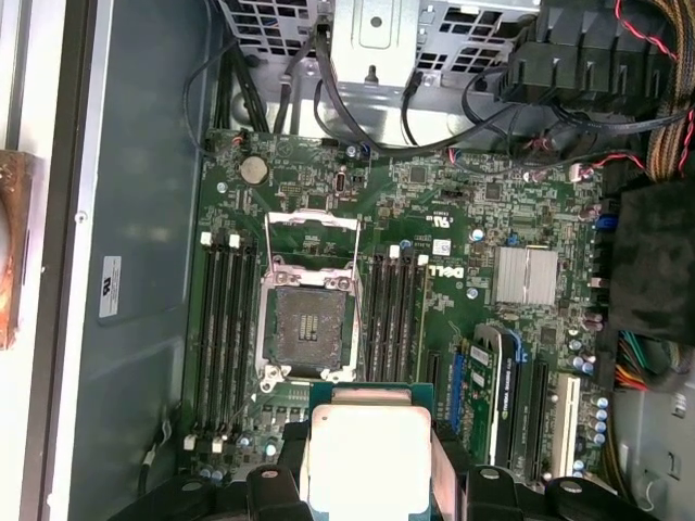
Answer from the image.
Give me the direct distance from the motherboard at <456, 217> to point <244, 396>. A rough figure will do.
Close to 8 inches.
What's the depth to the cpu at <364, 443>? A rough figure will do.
6 inches.
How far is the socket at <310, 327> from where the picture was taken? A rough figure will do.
Roughly 13 inches from the viewpoint.
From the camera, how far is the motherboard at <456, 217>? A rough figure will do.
Looks like 13 inches.
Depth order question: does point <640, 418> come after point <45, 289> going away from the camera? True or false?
True.
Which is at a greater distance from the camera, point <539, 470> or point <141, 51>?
Looks like point <539, 470>.
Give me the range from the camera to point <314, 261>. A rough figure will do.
13 inches.
